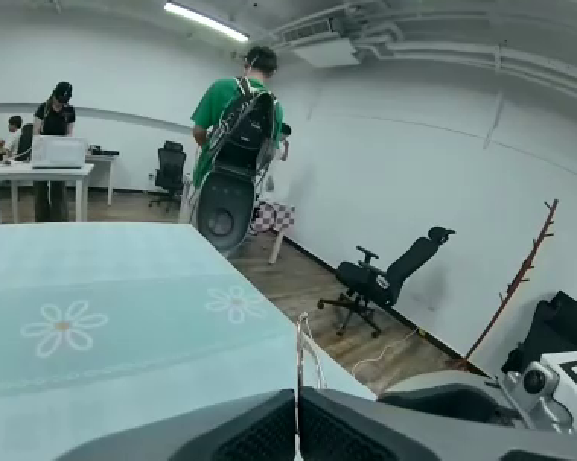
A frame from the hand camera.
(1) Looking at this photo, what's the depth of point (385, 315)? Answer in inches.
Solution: Roughly 93.7 in
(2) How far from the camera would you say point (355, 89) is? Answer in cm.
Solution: Roughly 313.1 cm
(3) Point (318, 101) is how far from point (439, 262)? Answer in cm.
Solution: Roughly 297.2 cm
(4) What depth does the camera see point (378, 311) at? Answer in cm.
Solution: Roughly 242.8 cm
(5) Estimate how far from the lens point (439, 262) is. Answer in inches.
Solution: Roughly 86.9 in
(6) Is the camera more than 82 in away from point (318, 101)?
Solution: Yes
